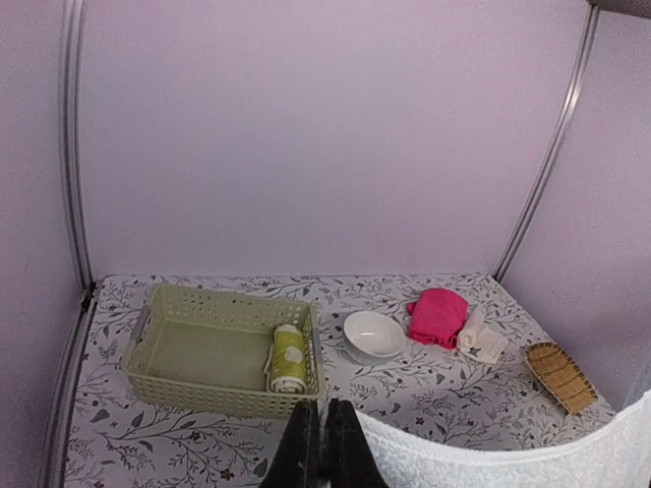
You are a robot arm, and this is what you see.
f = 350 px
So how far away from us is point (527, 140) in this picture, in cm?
Approximately 83.1 centimeters.
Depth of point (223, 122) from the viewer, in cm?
Approximately 59.3 centimeters.
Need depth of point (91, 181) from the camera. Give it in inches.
Approximately 22.0 inches.
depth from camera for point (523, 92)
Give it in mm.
Approximately 744 millimeters.
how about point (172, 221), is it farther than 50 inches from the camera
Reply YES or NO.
NO.
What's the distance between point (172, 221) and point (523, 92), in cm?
Approximately 90.1 centimeters.
